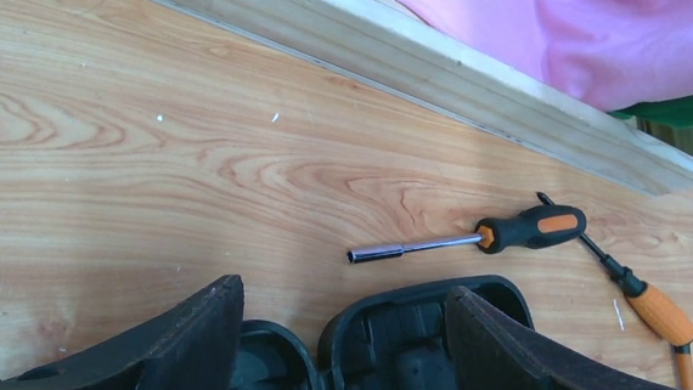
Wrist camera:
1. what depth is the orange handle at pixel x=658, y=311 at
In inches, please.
About 15.2 inches.
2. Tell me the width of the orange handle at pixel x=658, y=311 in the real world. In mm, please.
About 27 millimeters.
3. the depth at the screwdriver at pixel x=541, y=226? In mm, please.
About 326 millimeters.
